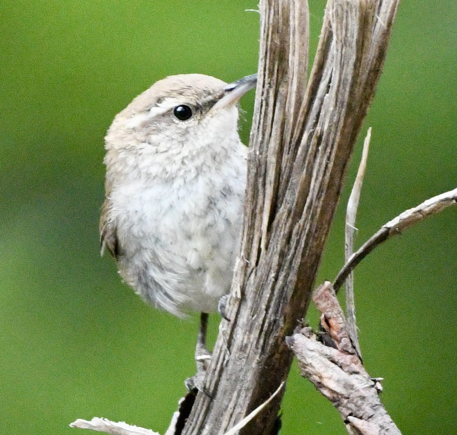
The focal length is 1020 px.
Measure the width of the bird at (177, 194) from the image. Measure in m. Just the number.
0.034
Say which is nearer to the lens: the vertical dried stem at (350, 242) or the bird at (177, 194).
vertical dried stem
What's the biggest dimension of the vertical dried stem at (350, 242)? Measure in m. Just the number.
0.046
